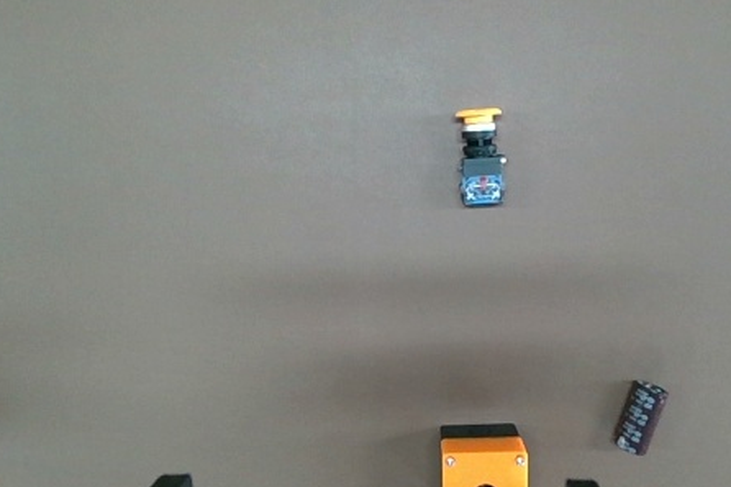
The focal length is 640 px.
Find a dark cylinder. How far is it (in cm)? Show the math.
Location: (640, 415)
Endpoints: (626, 452), (651, 384)
Apparent span = √((651 - 626)² + (452 - 384)²) = 72 px
True span ≈ 6.5 cm
Distance = focal length · true span / apparent span = 640 · 6.5 / 72 = 57.8 cm
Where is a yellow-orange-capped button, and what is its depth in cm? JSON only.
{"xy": [481, 164], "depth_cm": 52.8}
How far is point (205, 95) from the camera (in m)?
0.546
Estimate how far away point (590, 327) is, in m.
0.579
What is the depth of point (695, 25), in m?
0.543
